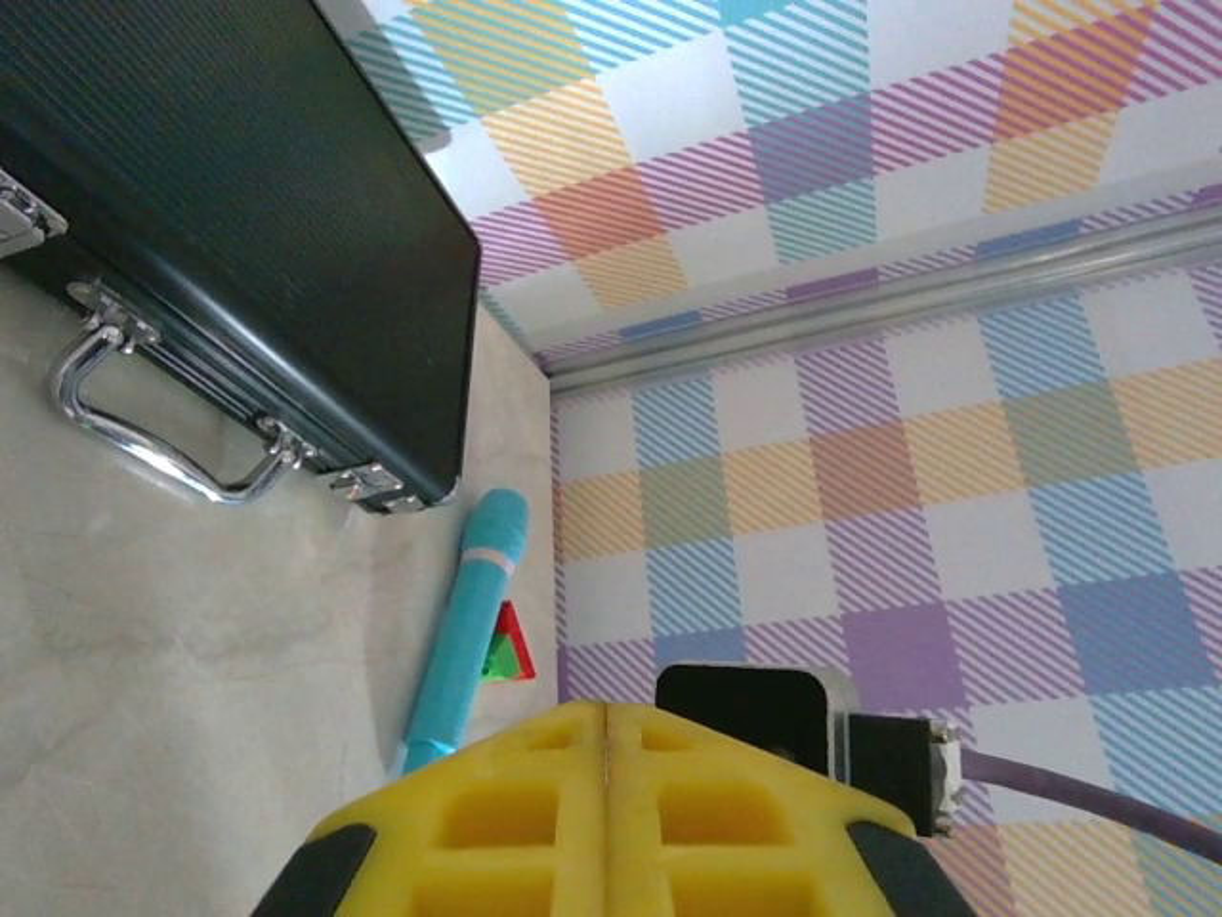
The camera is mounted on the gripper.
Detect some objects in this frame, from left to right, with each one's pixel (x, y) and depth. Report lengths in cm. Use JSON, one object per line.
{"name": "black briefcase", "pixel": [226, 199], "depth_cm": 28.7}
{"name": "blue cylindrical tube", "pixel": [495, 533], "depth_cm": 53.5}
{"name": "red and green toy", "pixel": [508, 658], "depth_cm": 52.3}

